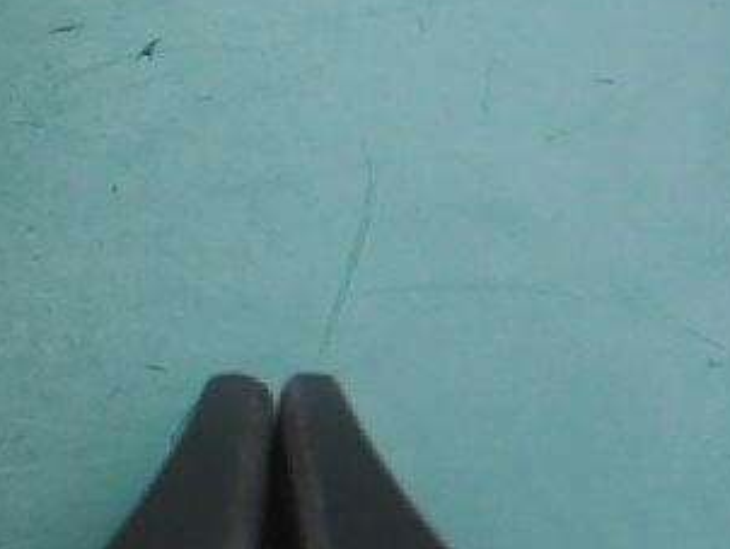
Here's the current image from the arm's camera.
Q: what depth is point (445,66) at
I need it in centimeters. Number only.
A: 26.3
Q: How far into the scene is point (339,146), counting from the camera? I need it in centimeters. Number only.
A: 25.7
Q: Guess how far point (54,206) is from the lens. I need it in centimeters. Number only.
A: 24.6
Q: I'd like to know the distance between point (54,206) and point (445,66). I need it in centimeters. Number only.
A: 9.1
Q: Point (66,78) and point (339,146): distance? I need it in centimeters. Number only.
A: 6.1
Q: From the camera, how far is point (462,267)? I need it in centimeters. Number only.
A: 25.6
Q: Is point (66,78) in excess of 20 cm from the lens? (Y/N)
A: Y
